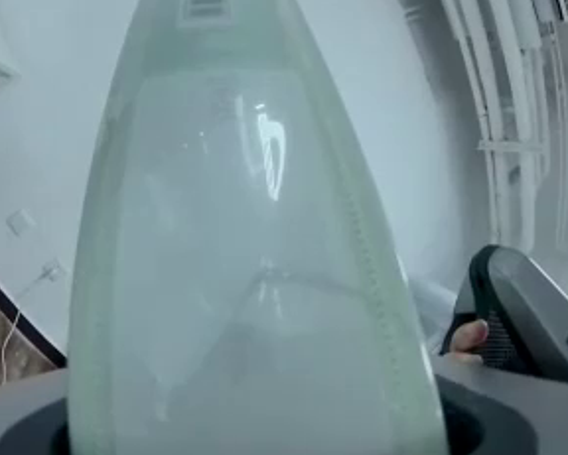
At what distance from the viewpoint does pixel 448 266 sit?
2.196 metres

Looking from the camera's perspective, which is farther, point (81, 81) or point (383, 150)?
point (383, 150)

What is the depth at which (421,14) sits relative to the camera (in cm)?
146.5

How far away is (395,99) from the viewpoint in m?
1.548

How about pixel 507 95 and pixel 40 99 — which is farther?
pixel 507 95

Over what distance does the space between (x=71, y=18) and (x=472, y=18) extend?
1855 mm

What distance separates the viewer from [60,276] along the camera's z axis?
44.50 inches

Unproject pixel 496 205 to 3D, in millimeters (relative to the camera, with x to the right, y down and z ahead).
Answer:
(1461, -137, 1804)

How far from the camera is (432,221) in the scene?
1959mm

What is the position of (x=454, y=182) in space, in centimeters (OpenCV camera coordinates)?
(122.5, -31.7, 195.6)

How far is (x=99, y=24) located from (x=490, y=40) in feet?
6.119

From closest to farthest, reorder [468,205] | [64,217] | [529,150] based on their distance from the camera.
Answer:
[64,217] < [529,150] < [468,205]

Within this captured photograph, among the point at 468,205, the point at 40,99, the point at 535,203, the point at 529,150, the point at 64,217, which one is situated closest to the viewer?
the point at 40,99

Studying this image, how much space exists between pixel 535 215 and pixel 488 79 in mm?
1040

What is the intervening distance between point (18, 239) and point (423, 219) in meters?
2.243

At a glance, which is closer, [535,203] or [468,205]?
[535,203]

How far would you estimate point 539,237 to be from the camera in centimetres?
180.6

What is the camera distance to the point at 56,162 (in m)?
0.984

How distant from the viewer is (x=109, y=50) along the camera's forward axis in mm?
929

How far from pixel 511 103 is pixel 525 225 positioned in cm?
81.7

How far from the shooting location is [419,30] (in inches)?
58.59

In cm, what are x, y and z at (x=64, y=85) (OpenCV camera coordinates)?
(-83.5, -53.4, 90.2)

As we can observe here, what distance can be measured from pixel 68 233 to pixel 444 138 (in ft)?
7.194
